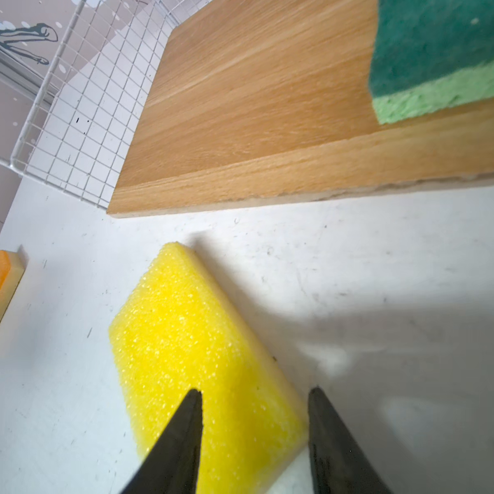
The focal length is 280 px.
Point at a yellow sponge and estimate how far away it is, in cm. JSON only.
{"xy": [182, 340], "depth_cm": 13.1}
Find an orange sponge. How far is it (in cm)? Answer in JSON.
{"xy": [4, 275], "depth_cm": 34.7}
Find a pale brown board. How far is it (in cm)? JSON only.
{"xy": [259, 127], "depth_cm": 15.1}
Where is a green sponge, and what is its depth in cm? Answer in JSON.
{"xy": [459, 52], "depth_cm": 8.1}
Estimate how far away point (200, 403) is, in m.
0.091
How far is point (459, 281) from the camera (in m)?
0.093
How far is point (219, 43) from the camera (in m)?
0.209
